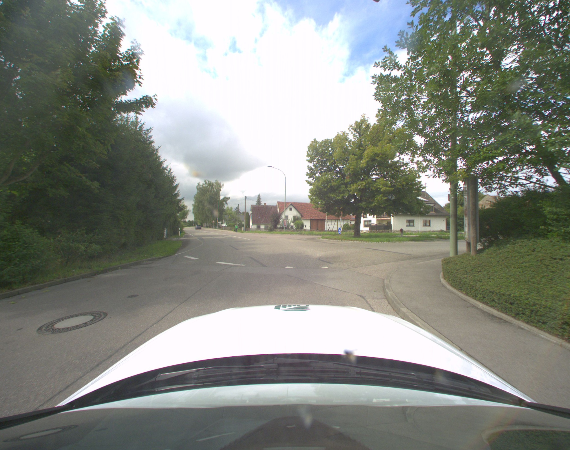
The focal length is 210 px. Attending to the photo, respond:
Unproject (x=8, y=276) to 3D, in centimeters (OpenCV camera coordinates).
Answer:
(-665, 123, 505)

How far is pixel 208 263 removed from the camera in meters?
8.64

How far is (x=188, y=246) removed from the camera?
612 inches

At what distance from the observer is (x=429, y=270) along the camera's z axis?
240 inches

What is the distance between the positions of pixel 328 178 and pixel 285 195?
15.6 metres

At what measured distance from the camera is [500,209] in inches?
187

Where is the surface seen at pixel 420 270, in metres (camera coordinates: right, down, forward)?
(3.73, 1.31, 6.06)

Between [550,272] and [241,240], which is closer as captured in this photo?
[550,272]

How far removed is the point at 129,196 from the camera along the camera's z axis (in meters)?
9.67

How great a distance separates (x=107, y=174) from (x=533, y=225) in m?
12.7

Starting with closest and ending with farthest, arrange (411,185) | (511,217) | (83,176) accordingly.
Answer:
(511,217) < (83,176) < (411,185)

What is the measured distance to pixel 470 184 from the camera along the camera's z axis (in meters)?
5.48

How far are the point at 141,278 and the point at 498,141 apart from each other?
8.69 metres

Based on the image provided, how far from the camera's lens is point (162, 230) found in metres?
20.3

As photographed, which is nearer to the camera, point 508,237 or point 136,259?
point 508,237

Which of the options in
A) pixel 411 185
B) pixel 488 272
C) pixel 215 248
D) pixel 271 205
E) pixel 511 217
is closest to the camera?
pixel 488 272

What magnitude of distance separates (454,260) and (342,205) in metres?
19.3

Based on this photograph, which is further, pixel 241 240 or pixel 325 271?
pixel 241 240

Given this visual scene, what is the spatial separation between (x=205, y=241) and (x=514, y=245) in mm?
19694

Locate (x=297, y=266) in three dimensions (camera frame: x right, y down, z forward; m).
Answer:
(0.31, 1.51, 7.55)

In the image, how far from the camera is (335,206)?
68.9 ft

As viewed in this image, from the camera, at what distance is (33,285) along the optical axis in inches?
207

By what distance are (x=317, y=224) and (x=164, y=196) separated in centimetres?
4736
